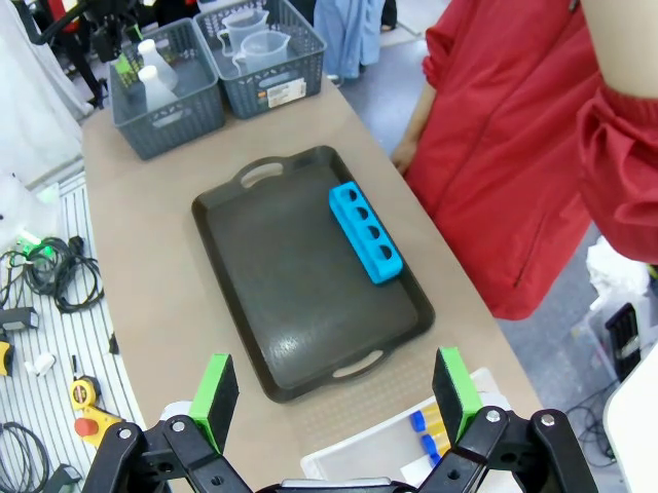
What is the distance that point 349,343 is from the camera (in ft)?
1.86

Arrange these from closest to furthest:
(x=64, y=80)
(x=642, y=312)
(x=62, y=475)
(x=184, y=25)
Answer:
(x=62, y=475)
(x=184, y=25)
(x=642, y=312)
(x=64, y=80)

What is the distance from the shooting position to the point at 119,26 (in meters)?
0.45

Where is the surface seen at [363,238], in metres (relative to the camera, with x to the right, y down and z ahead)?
(0.052, -0.022, 0.574)

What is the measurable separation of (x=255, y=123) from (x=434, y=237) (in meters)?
0.43

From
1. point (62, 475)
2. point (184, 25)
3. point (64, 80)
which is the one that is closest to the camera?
point (62, 475)

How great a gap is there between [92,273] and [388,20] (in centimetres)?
245.2

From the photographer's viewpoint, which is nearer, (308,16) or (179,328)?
(179,328)

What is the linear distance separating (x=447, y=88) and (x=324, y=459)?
0.60m

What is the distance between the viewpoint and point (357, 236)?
58.6 centimetres

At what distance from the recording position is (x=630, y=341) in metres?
1.20

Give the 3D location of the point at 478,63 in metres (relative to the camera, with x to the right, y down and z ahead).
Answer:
(0.207, -0.265, 0.447)

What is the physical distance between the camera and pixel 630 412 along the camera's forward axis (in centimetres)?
49.9

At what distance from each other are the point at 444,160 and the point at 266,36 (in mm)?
474

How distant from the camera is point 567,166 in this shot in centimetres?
40.0

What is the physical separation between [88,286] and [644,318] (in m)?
2.04

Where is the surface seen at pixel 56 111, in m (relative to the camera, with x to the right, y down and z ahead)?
(-1.459, -0.755, 1.506)

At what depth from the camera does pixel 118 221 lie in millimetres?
656

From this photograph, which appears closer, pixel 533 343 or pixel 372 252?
pixel 372 252

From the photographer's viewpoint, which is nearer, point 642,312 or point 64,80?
point 642,312

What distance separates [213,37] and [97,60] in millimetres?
2207

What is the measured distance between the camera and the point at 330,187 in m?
0.68

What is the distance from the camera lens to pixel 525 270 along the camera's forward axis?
54.2 centimetres
